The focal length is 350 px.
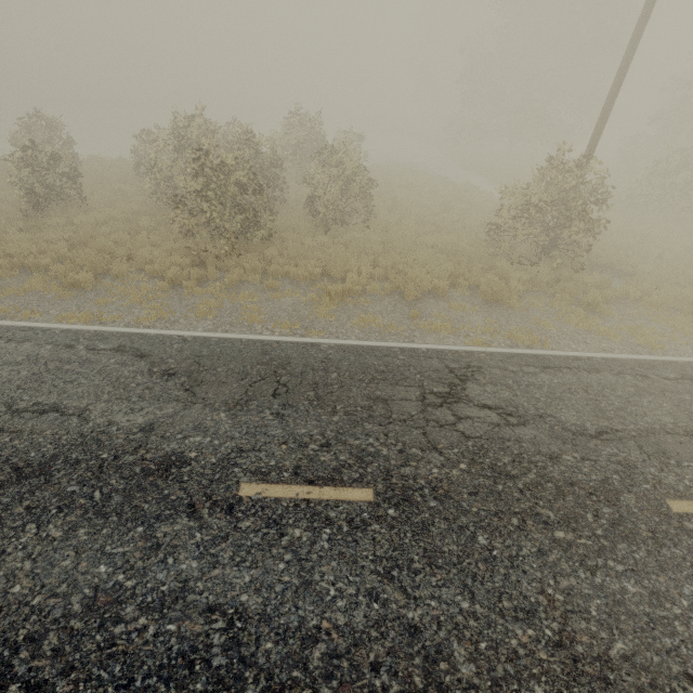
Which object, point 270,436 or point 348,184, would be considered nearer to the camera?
point 270,436

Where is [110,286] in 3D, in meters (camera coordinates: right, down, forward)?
(-6.29, -1.60, 9.25)

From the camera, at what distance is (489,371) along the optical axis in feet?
22.9

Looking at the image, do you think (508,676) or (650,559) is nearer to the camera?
(508,676)

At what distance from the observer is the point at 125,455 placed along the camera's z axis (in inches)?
192

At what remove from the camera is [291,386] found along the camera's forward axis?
6.27m

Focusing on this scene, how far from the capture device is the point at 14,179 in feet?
39.2

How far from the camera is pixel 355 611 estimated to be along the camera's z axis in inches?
142

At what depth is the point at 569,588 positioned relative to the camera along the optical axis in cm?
388

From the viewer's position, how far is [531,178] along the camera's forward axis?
2414 centimetres

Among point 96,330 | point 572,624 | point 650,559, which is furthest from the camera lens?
point 96,330

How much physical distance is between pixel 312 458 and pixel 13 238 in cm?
1197

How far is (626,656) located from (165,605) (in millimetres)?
4651

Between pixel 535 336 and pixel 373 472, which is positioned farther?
pixel 535 336

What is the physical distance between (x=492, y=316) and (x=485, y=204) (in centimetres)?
1073

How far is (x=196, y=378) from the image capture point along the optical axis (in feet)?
20.6

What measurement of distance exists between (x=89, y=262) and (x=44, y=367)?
4409 mm

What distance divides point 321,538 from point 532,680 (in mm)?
2388

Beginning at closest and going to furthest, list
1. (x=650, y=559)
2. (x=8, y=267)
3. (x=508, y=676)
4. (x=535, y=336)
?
(x=508, y=676)
(x=650, y=559)
(x=535, y=336)
(x=8, y=267)

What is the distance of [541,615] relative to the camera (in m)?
3.66

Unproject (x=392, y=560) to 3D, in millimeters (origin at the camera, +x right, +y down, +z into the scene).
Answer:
(531, 2469, 4000)
